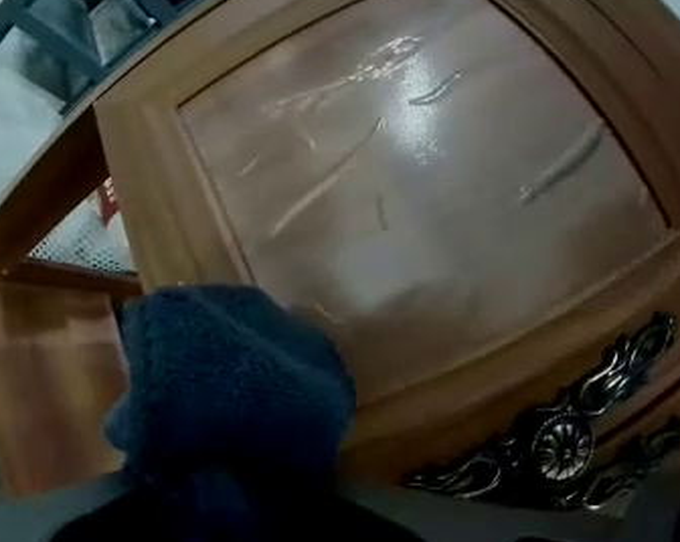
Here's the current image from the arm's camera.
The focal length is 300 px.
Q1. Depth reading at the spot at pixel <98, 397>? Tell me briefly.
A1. Roughly 11.4 in from the viewpoint.

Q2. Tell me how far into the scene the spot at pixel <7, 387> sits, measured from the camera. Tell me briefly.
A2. Around 6.8 in.

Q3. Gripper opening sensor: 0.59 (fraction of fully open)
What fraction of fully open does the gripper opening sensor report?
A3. 0.59

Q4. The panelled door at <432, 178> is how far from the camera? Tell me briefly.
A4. 5.1 in or so.

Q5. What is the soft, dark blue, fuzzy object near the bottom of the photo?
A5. A cloth

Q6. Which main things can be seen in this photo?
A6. Wooden cabinet door, blue cloth, ornate metal handles, white mesh-like item

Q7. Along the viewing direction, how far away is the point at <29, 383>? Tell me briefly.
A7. I'd estimate 7.9 in.

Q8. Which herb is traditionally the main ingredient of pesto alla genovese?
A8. Basil

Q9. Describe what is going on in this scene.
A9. A dark blue cloth is held at the gripper, close to a brown wooden cabinet door. The door's panel is shiny, with wrinkles or bubbles on its surface, and there is ornate dark metalwork at the lower right. An opening at the left shows a white mesh-like item inside.

